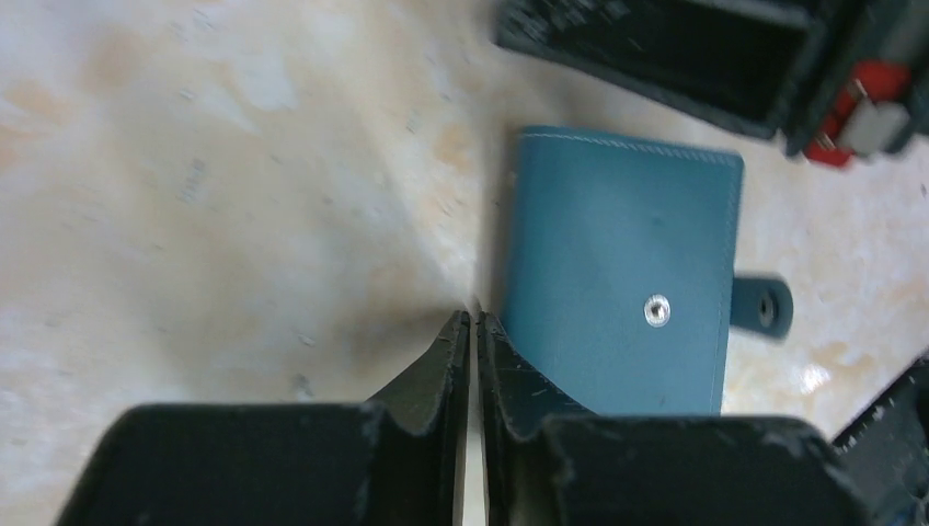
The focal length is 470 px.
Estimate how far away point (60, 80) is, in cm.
11.0
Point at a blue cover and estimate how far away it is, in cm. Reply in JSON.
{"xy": [627, 207], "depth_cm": 14.2}
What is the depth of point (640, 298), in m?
0.144
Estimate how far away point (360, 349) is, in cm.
14.2
